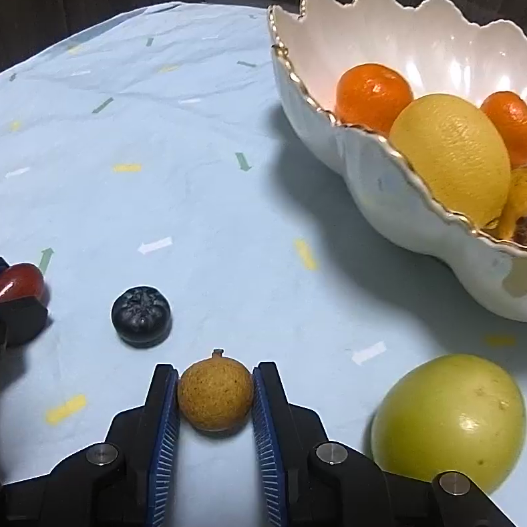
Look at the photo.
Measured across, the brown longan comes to 2.2 centimetres.
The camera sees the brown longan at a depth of 10.5 centimetres.
